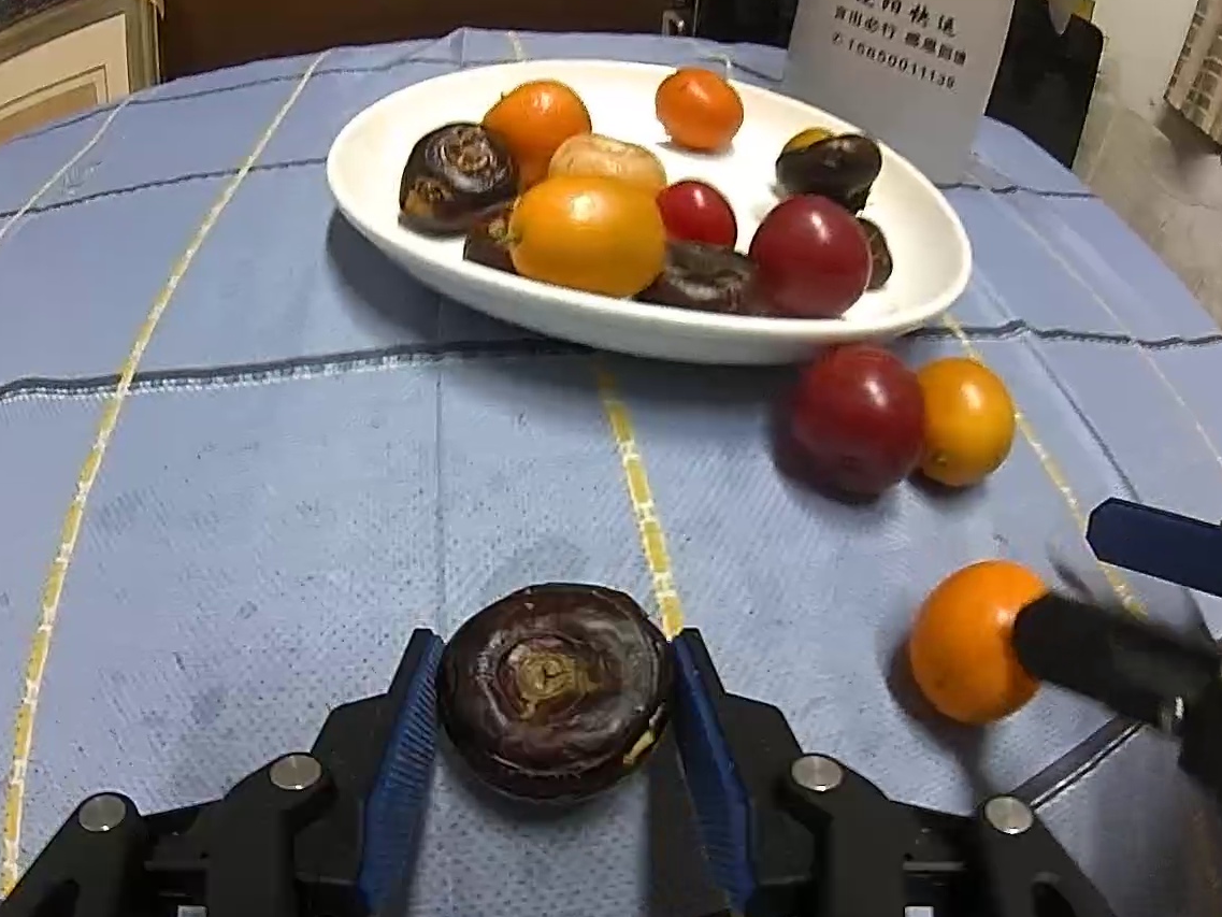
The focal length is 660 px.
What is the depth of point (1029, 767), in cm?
12.1
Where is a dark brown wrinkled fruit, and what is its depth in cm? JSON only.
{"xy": [554, 705], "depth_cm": 10.5}
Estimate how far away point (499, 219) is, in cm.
18.9
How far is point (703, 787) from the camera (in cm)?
9.0
